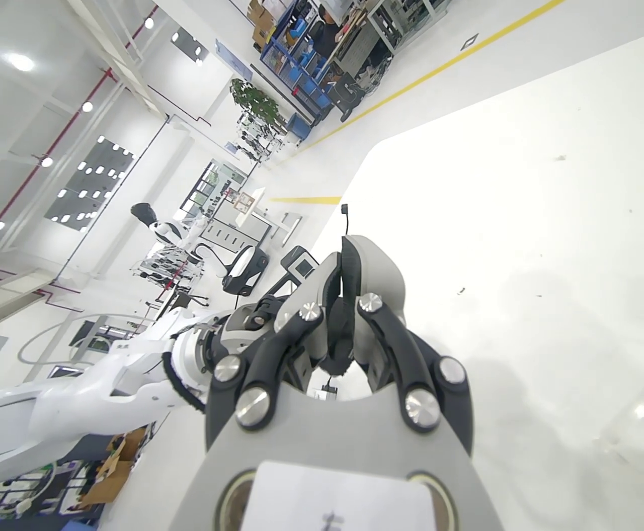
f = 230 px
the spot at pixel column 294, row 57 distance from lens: 4.11 meters.
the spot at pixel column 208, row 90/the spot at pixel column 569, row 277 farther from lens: The spot at pixel column 208, row 90.
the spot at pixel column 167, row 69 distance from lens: 5.22 meters.
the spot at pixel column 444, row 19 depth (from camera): 2.63 meters.
